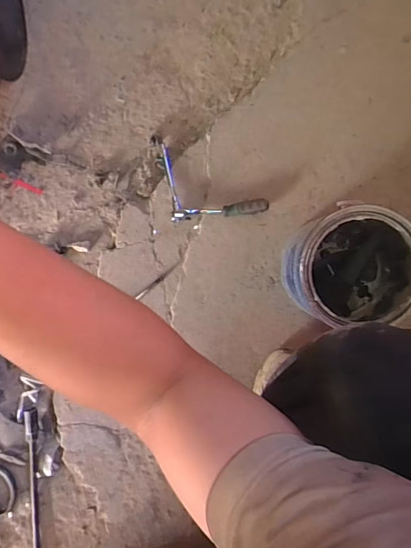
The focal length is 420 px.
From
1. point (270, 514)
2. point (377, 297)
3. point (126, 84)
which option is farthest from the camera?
point (126, 84)

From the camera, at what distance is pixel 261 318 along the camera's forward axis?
656mm

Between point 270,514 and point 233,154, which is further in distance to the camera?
point 233,154

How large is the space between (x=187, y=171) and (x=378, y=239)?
0.990 ft

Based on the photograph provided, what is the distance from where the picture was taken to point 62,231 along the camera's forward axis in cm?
67.2

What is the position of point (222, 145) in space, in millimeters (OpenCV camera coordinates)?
(27, -201, 652)

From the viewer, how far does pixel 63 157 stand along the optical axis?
666mm

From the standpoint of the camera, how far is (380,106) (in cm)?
63.3

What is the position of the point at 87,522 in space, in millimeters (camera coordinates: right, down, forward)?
(-187, 393, 682)

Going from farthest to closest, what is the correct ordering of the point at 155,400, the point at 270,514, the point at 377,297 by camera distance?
the point at 377,297
the point at 155,400
the point at 270,514

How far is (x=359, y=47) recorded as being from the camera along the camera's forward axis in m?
0.638

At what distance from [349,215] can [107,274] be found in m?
0.371

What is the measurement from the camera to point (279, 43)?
0.660m

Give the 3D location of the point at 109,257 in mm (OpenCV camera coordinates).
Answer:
(-150, -26, 661)

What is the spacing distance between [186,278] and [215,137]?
0.740 feet

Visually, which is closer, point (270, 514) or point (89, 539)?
point (270, 514)

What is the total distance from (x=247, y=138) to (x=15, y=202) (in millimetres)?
379

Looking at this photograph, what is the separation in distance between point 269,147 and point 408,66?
0.247 meters

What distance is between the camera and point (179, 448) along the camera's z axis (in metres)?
0.272

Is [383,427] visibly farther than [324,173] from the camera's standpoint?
No

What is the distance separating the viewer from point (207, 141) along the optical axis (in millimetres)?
656

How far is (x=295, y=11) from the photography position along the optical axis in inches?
25.55

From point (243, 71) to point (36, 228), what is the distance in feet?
1.366
